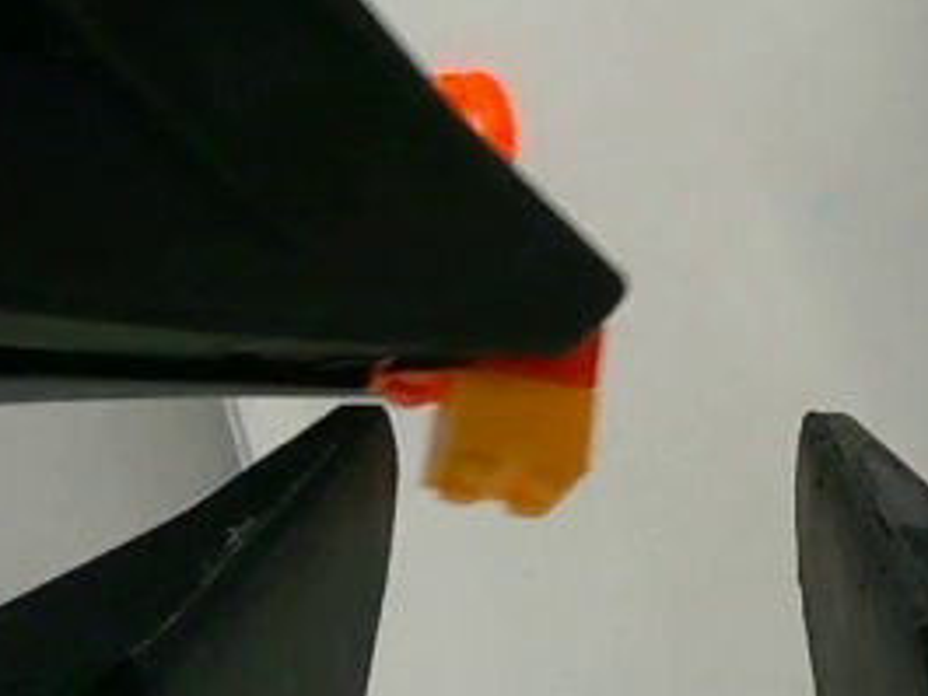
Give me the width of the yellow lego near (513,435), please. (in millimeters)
About 17 mm.
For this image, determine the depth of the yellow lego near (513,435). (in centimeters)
15.3 cm, roughly.
